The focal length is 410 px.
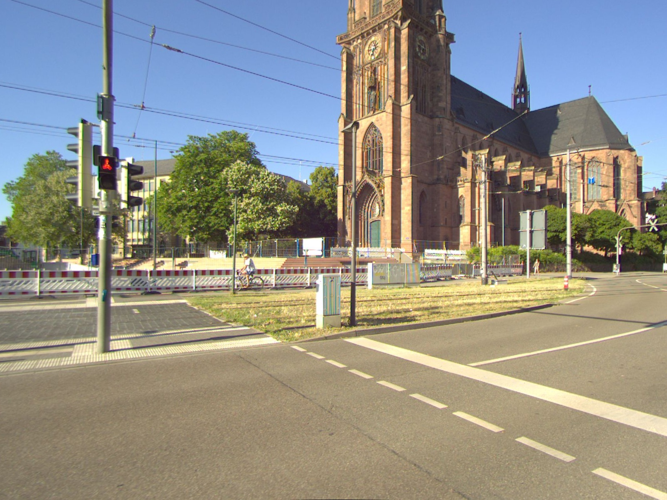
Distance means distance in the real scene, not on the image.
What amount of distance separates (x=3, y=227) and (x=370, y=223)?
67.1 m

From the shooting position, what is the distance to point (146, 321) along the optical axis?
10874 mm

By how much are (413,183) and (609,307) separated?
40.1 m

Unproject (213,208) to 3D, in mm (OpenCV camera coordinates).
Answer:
(-15210, -5018, 52641)

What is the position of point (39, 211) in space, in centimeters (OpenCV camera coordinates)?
(-4484, -570, 6391)

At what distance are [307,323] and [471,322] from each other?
4122mm

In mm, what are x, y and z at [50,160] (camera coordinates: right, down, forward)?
(-52235, -15873, 77127)

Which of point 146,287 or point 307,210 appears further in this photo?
point 307,210

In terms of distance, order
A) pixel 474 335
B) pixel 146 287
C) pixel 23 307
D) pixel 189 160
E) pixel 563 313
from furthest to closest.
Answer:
pixel 189 160 → pixel 146 287 → pixel 23 307 → pixel 563 313 → pixel 474 335

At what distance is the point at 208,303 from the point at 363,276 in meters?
12.1

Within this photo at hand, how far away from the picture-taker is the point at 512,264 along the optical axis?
130 ft

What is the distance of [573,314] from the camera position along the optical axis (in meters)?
11.6

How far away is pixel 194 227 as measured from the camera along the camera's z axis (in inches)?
2152

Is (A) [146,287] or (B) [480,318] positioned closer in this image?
(B) [480,318]

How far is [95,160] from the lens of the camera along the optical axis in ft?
22.2

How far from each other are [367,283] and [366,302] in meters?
6.85

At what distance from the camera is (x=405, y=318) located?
35.6ft

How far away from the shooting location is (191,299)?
16.1 metres

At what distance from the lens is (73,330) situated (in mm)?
9763

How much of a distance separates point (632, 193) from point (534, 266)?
49666mm

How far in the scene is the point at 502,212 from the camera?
58.4 meters

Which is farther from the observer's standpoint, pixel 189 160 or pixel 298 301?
pixel 189 160

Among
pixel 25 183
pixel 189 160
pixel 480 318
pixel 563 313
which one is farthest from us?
pixel 25 183
